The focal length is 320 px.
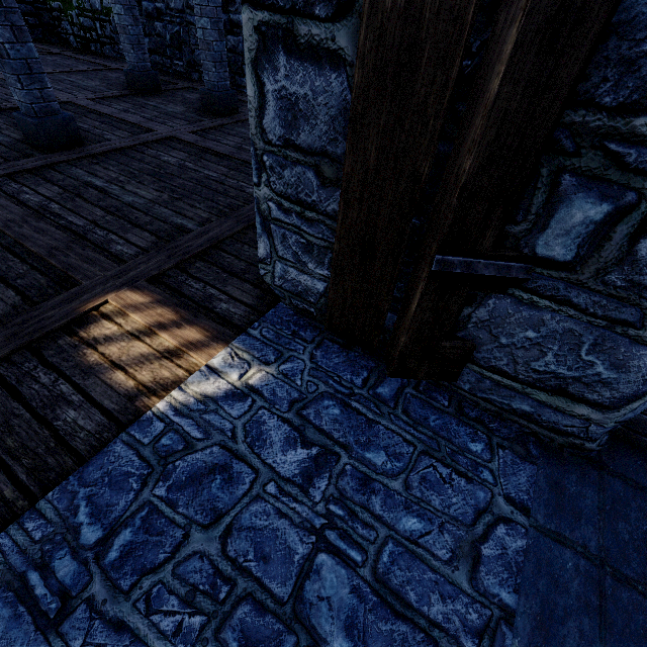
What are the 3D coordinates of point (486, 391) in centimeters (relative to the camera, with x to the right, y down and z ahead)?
(97, 40, 191)

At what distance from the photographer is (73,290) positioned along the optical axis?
252cm

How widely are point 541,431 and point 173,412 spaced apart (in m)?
2.12

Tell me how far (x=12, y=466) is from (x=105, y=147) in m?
4.86

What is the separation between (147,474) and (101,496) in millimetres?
199

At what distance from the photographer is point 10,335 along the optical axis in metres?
2.17

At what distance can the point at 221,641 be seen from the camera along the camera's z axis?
1215 millimetres

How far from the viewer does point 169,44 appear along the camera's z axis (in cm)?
895

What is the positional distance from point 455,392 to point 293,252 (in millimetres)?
1383

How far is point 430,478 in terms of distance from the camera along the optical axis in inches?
67.2

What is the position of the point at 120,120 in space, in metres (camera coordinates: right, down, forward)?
(-3.67, -3.67, 5.85)

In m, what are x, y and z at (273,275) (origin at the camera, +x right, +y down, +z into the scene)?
(-0.37, -0.35, 2.38)

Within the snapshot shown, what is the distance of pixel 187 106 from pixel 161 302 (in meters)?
6.55

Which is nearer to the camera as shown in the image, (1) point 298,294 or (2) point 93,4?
(1) point 298,294

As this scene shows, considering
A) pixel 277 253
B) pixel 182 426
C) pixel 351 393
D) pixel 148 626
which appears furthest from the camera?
pixel 277 253

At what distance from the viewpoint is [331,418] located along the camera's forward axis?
6.28 feet

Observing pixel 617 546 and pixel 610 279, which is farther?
pixel 617 546

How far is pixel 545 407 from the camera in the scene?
1754 mm

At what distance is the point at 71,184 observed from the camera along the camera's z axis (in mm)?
3889

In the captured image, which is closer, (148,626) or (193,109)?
(148,626)

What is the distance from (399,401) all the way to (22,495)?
6.56 feet

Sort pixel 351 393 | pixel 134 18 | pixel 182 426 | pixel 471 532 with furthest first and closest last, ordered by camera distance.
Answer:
pixel 134 18 > pixel 351 393 > pixel 182 426 > pixel 471 532

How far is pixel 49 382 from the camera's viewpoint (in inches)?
77.7
